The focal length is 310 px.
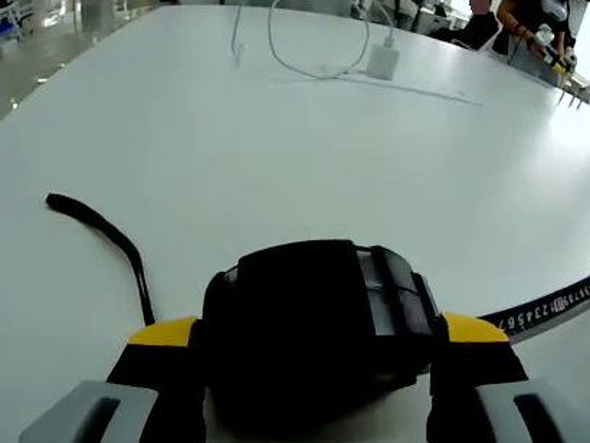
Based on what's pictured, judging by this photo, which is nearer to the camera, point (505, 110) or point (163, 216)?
point (163, 216)

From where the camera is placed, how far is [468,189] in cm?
26.6

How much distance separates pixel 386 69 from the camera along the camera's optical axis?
0.422 meters

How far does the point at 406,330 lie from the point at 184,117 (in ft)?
0.942

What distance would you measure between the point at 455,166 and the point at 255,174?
8.30 inches

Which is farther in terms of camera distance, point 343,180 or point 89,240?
point 343,180

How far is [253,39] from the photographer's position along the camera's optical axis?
51.3cm

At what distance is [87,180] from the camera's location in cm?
20.7

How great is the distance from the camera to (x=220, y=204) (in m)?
0.213

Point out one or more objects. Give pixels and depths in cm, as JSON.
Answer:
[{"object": "black tape measure case", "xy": [317, 328], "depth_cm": 7.7}]

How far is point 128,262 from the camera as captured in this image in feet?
0.550

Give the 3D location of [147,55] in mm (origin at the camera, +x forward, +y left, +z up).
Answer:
(406, 252, 260)

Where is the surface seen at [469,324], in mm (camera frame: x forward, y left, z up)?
(90, -59, -38)

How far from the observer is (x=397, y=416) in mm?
126

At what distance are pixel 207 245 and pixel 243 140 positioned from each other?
0.402 ft

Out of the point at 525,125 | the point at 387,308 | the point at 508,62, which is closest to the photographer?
the point at 387,308

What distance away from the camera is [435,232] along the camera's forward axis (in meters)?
0.221

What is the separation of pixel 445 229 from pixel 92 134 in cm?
33.9
